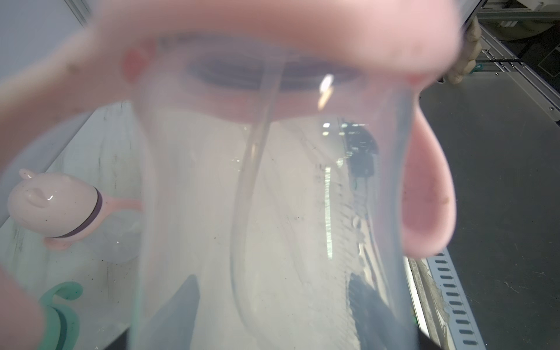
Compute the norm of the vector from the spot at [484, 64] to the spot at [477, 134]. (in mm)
326 mm
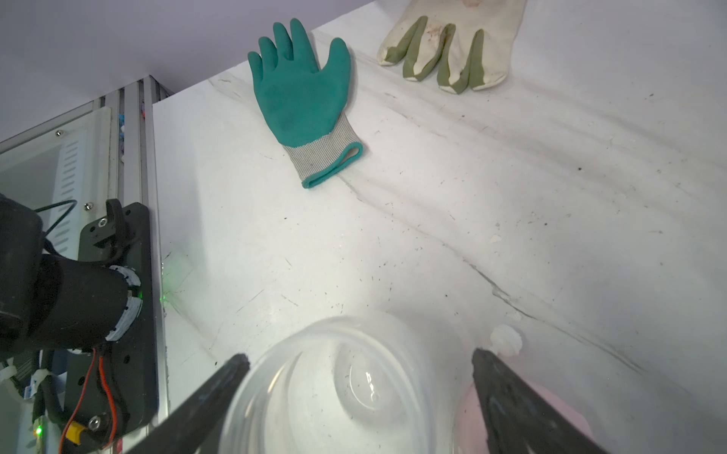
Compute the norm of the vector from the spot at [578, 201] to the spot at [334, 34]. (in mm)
335 mm
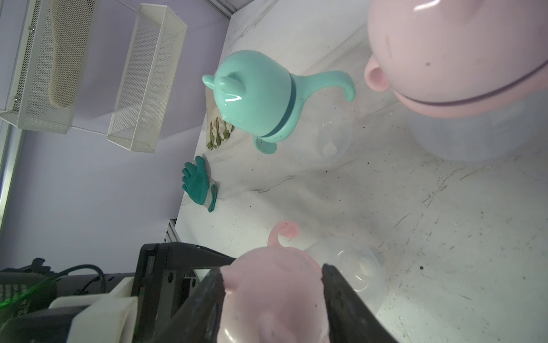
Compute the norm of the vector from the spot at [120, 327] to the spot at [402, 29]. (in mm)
171 mm
